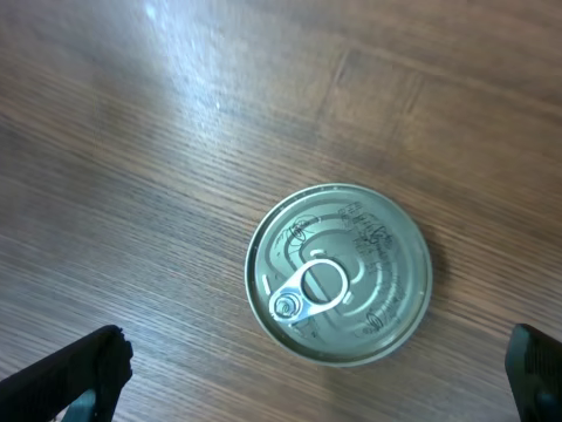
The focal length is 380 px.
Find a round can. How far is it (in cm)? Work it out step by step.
Location: (338, 263)
Edges: (298, 354), (379, 193)
Size in pixels = sqrt((379 - 298)**2 + (354 - 193)**2) = 180 px
True size ~ 7.6 cm
Depth = focal length * true size / size in pixels = 380 * 7.6 / 180 = 16.0 cm
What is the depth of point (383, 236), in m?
0.156
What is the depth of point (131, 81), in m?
0.189
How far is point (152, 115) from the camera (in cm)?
19.0
